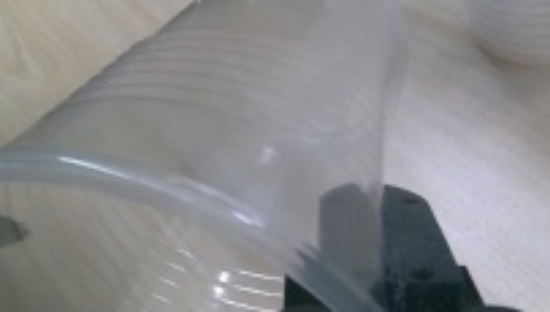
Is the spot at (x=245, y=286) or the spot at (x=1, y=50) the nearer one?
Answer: spot at (x=245, y=286)
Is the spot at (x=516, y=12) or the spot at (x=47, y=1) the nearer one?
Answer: spot at (x=516, y=12)
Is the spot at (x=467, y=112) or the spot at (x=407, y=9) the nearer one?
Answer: spot at (x=467, y=112)
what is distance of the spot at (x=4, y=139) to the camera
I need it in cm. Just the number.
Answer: 33.0
